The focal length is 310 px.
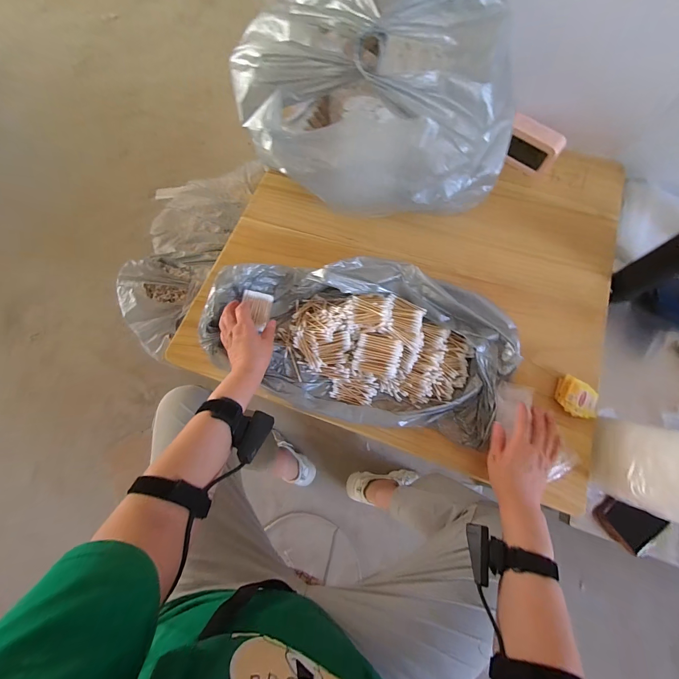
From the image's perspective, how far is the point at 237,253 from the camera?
69.5cm

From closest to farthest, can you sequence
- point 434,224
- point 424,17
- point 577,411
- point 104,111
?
1. point 424,17
2. point 577,411
3. point 434,224
4. point 104,111

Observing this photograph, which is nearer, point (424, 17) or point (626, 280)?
point (424, 17)

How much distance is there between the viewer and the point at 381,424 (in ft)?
1.781

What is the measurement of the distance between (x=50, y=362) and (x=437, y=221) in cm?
150.8

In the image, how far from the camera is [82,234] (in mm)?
1243

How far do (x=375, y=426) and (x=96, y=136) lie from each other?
1871 millimetres

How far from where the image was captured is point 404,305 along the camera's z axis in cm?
56.8

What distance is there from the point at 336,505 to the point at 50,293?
1.329m

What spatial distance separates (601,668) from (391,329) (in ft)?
4.123

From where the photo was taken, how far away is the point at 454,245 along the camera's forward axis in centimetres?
68.7

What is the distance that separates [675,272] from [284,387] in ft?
2.537

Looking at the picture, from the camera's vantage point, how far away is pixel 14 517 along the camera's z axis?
1210mm

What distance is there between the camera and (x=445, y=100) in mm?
460

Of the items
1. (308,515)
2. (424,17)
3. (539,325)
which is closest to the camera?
(424,17)

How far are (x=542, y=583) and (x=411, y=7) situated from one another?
0.763m

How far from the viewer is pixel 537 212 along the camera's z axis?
26.80 inches

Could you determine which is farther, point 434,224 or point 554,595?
point 434,224

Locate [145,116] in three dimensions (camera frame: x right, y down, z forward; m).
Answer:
(-0.959, -1.105, 1.549)

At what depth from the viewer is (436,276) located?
673 millimetres

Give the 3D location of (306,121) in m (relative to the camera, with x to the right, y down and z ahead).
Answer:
(-0.058, -0.389, 0.559)

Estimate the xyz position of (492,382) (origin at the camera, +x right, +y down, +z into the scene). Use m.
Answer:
(0.261, 0.074, 0.535)
